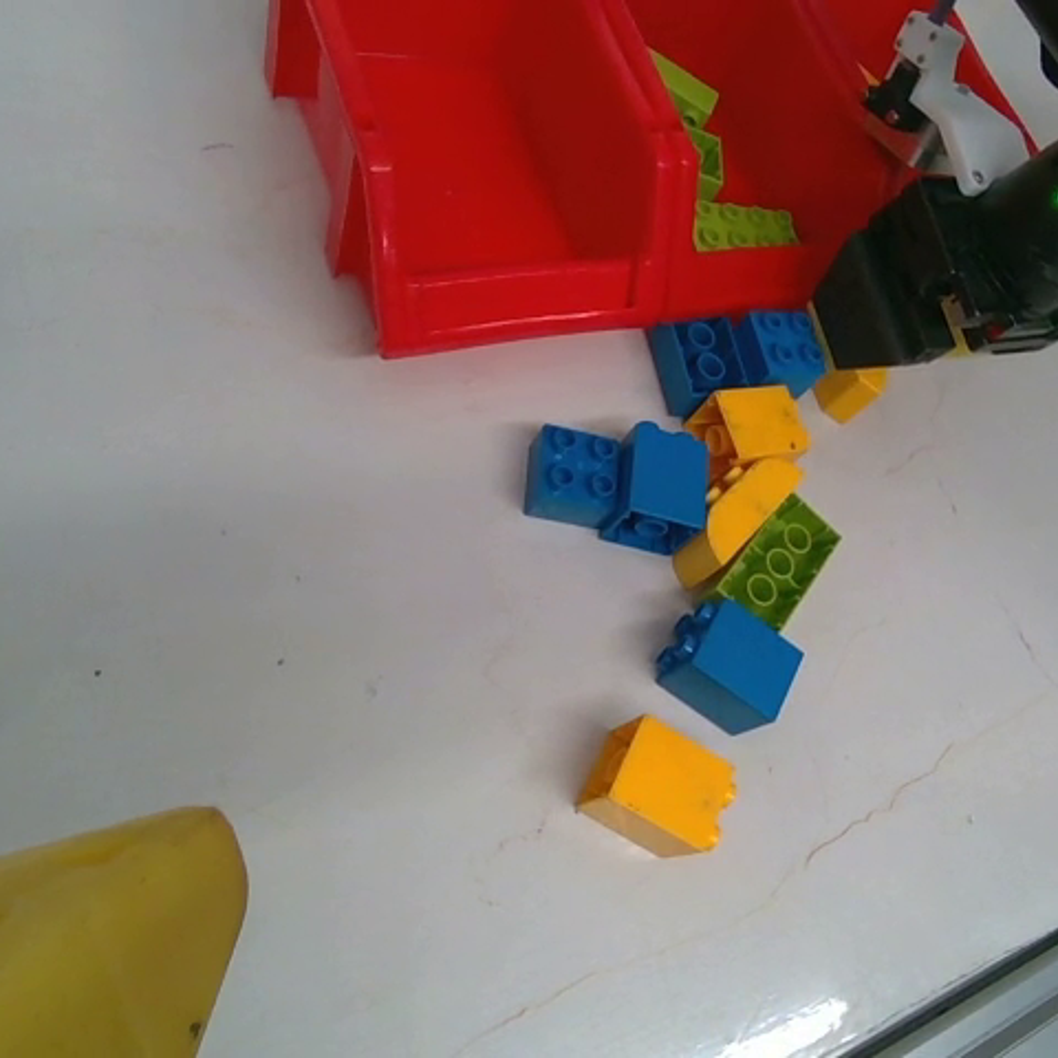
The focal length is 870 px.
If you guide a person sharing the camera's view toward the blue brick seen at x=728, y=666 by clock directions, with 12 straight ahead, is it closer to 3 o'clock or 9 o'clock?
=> 3 o'clock
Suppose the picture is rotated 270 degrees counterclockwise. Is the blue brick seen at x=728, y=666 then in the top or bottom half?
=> Bottom
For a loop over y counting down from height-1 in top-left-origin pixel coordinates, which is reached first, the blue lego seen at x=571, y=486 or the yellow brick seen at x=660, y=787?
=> The yellow brick
